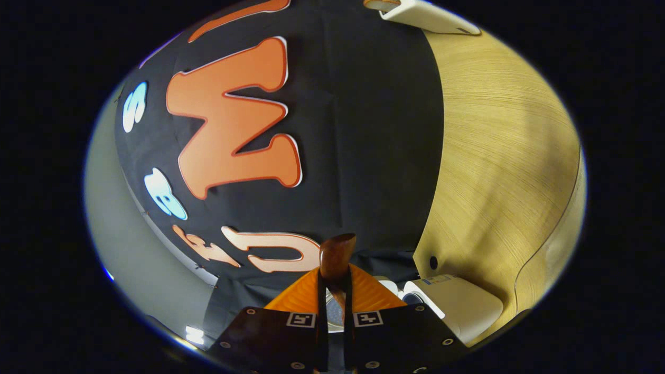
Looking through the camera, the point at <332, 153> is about 0.338 metres away.
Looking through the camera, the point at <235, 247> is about 0.478 metres away.
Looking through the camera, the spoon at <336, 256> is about 0.102 metres away.
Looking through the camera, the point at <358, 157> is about 0.348 metres away.
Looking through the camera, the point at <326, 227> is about 0.435 metres away.
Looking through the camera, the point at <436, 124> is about 0.327 metres away.
